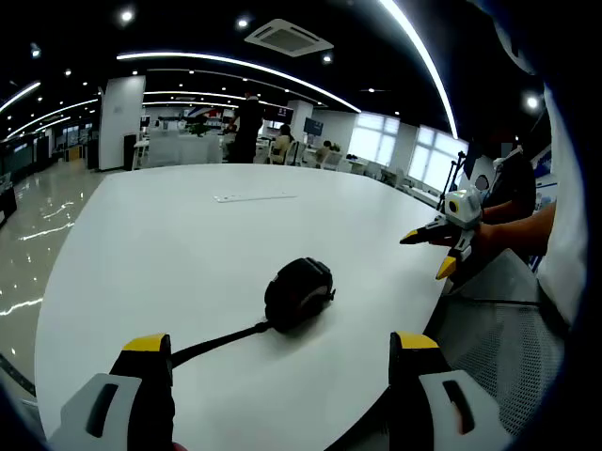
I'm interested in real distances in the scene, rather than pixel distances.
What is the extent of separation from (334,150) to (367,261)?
4.899 meters

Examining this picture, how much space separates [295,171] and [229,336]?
1.114 meters

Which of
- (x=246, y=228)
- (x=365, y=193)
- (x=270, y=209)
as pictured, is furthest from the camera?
(x=365, y=193)

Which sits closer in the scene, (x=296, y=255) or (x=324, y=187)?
(x=296, y=255)

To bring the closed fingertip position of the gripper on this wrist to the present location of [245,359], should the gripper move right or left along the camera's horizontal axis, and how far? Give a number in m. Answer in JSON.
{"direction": "left", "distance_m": 0.053}

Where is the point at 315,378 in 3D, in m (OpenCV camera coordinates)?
(0.029, 0.158, 0.183)

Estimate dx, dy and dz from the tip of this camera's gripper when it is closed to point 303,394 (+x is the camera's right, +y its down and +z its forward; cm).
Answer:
(1.1, 10.7, 4.8)

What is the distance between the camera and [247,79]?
444.4 centimetres

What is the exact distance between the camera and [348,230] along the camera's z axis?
0.553 m

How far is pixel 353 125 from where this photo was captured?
5598mm

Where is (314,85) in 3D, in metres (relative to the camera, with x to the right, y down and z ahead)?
(0.689, -4.261, 4.353)

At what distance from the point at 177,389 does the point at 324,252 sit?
366 mm

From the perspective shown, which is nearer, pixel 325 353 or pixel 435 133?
pixel 325 353

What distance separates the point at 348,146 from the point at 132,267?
6.733m

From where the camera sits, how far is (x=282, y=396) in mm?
159

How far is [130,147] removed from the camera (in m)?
3.164

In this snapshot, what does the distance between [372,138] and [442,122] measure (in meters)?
2.381

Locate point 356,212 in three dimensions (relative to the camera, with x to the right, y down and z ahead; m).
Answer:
(0.251, -0.093, 0.717)

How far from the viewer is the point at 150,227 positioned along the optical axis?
36.7cm

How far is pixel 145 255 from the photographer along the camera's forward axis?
292 mm

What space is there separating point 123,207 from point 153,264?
12.13 inches

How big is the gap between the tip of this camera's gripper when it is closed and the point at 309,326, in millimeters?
150

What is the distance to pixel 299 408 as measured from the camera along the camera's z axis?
0.148 meters

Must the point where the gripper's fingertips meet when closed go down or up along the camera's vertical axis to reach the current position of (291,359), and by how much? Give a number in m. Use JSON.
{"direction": "down", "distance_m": 0.083}

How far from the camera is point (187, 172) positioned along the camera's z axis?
31.37 inches

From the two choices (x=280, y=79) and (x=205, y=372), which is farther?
(x=280, y=79)

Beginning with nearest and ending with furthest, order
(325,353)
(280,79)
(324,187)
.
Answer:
(325,353)
(324,187)
(280,79)
